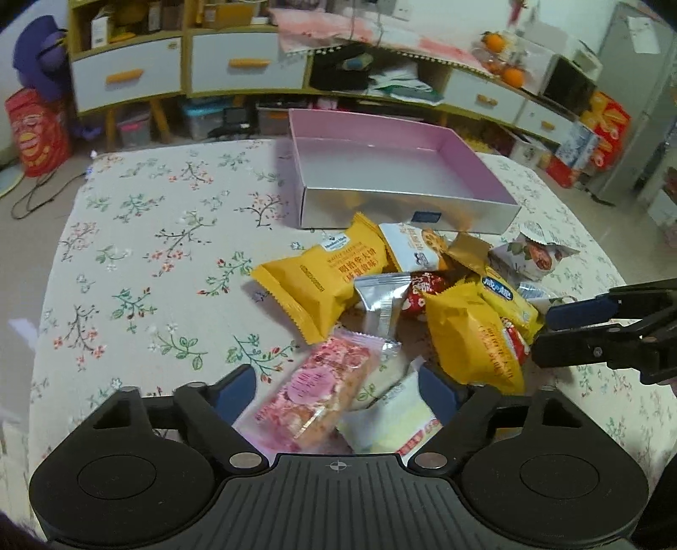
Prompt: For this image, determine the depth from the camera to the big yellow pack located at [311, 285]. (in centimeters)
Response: ~21.0 centimeters

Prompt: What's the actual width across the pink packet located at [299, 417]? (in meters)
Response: ~0.037 meters

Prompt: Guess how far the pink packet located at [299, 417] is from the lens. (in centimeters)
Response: ~15.4 centimeters

